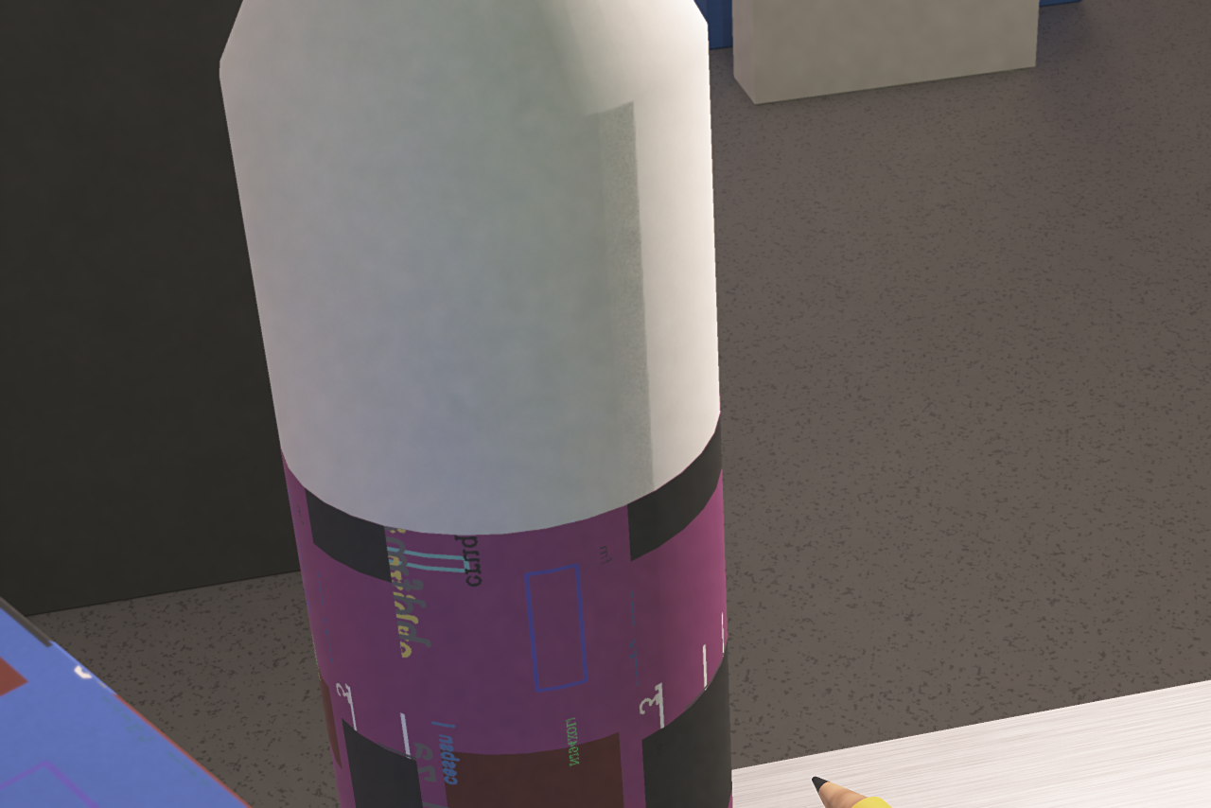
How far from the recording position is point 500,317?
0.33 m

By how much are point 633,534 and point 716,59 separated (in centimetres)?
247.1

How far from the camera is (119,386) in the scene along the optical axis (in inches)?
63.58

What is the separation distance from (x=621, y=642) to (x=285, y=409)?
3.06 inches

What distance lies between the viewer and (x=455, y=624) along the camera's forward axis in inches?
14.43

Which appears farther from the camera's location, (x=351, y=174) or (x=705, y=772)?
(x=705, y=772)

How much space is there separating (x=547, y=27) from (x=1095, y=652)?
135.2 cm

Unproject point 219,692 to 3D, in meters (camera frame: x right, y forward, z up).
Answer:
(-0.316, 1.602, -0.235)

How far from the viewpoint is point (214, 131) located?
5.005 feet

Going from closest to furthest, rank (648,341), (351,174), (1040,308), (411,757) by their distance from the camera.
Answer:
(351,174), (648,341), (411,757), (1040,308)

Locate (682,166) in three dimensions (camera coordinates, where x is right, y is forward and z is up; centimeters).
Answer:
(1.3, 34.3, 4.1)

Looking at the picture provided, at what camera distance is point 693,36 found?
0.34 meters

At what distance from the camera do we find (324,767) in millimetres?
1514

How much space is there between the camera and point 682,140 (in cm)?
34.0

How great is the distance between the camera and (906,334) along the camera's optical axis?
205.4 centimetres

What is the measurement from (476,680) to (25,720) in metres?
0.16

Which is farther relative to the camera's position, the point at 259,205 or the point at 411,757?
the point at 411,757

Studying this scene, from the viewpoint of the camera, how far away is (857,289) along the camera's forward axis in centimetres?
214.7

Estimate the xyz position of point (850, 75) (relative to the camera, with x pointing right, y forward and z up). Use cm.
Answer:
(32.7, 262.3, 44.0)

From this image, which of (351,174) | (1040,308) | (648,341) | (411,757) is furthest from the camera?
(1040,308)

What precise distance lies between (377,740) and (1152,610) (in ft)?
4.38

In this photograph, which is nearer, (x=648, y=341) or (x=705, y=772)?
(x=648, y=341)

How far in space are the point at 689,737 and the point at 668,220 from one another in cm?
11.6
